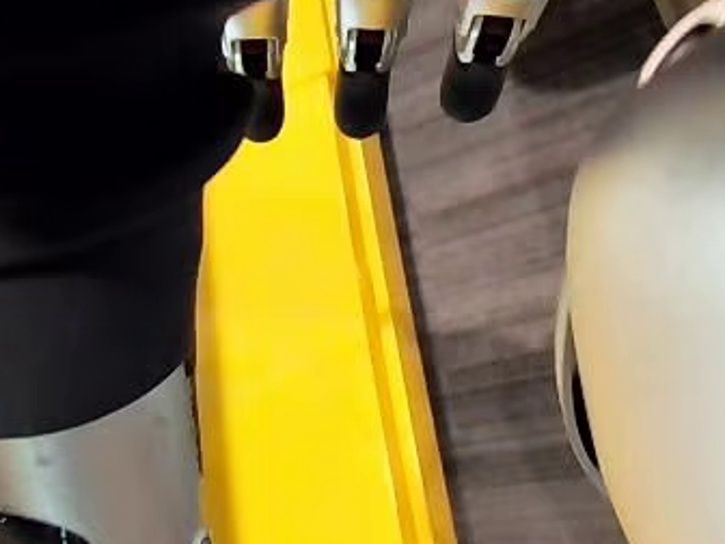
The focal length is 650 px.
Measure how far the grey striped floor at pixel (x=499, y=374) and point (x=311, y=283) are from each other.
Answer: 23.0 centimetres
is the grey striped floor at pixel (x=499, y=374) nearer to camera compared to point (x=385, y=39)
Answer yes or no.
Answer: no
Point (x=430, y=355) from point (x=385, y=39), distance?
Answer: 50.6 centimetres
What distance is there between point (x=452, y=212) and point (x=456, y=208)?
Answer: 0.6 centimetres
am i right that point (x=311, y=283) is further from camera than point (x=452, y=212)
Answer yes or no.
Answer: no
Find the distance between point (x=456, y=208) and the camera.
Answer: 68.1 centimetres
